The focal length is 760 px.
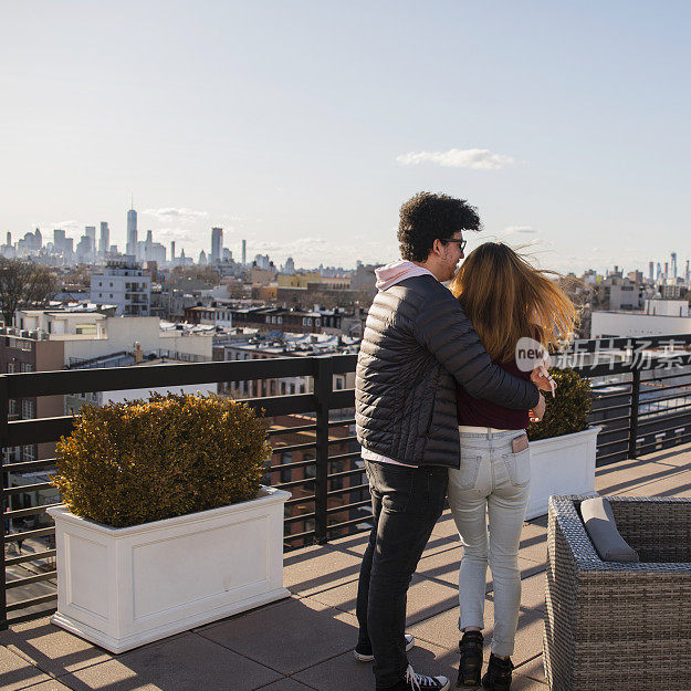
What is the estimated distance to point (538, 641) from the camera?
3.02m

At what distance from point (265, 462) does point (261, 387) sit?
49140 mm

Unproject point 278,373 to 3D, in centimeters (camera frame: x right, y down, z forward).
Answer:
(-35, 14, 394)

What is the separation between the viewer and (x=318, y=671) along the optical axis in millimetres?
2699

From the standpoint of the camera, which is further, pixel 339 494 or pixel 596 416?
pixel 596 416

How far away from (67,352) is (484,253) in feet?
175

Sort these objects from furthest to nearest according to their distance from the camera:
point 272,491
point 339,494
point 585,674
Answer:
point 339,494, point 272,491, point 585,674

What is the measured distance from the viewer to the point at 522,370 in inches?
92.6

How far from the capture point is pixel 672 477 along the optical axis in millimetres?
6112

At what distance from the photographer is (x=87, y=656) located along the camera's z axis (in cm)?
276

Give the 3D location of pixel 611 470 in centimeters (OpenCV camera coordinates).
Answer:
(219, 103, 636)

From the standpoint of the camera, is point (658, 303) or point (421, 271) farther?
point (658, 303)

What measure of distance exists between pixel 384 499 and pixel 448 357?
51 centimetres

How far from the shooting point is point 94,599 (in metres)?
2.89

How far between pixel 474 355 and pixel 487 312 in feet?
0.64

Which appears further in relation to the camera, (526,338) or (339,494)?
(339,494)

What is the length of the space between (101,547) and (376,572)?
3.64ft

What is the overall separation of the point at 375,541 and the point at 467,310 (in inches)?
33.1

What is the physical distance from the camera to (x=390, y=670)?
244 centimetres

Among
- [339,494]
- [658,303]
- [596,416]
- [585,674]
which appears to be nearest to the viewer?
[585,674]

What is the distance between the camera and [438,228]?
238cm

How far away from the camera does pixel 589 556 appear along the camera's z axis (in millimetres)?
2061

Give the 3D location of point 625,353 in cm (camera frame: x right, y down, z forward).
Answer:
(228, 6, 632)
